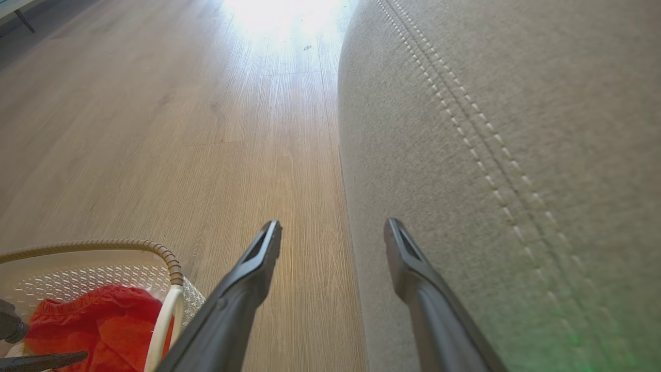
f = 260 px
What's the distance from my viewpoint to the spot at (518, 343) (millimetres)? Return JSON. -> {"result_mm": 67}
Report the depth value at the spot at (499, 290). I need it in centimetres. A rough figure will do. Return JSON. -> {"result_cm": 7}
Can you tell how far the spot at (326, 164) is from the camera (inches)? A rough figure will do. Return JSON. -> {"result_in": 21}
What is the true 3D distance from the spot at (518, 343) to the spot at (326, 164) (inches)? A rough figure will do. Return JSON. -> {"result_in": 19}
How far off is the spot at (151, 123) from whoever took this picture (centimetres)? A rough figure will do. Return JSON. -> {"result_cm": 68}
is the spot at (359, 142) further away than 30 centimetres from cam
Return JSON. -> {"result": false}
